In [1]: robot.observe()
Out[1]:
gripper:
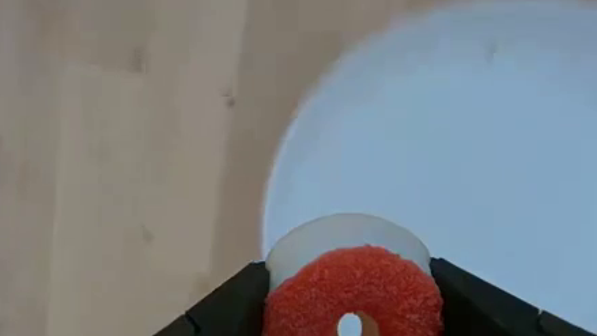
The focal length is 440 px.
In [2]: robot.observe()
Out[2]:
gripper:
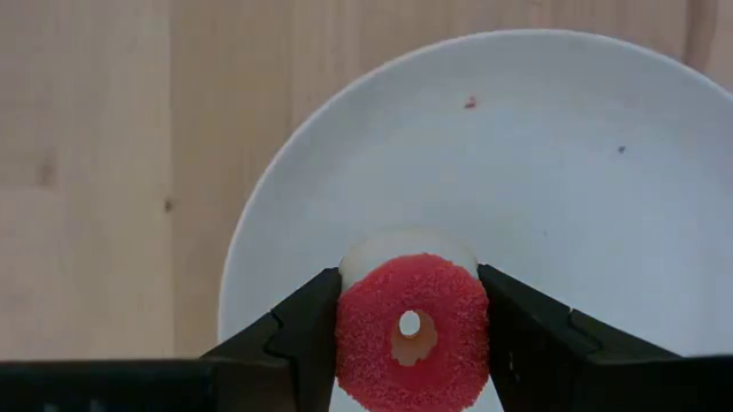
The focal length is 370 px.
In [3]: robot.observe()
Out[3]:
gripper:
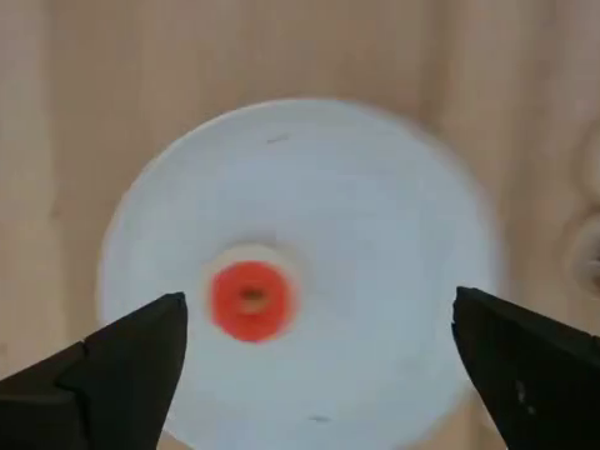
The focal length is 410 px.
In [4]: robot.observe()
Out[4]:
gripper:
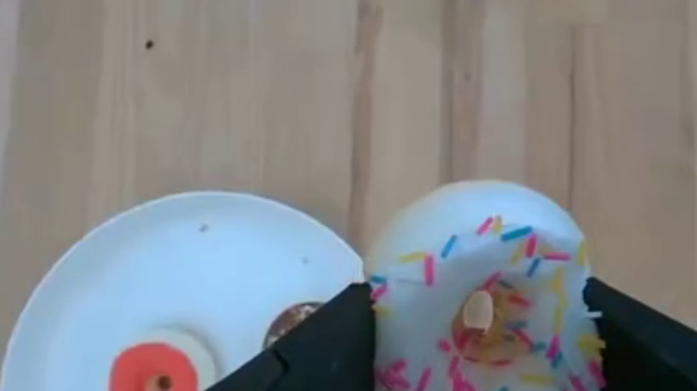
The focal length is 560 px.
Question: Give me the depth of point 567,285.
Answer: 0.088 metres

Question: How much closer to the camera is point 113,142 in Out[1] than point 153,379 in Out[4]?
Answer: 0.051 metres

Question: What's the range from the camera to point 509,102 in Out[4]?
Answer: 0.297 metres

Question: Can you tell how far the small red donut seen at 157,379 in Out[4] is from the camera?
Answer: 0.277 metres

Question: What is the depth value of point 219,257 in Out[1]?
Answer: 0.223 metres

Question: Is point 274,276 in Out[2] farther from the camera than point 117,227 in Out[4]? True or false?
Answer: false

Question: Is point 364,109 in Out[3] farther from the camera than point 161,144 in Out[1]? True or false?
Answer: false

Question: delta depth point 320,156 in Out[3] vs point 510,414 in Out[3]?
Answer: 0.113 metres

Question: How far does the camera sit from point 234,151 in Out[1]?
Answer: 0.214 metres

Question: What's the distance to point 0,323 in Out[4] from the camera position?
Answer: 0.309 metres

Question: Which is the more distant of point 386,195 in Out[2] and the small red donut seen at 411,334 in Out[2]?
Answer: point 386,195 in Out[2]

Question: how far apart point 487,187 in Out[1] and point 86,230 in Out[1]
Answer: 0.202 metres

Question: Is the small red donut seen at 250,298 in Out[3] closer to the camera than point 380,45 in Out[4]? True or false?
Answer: true

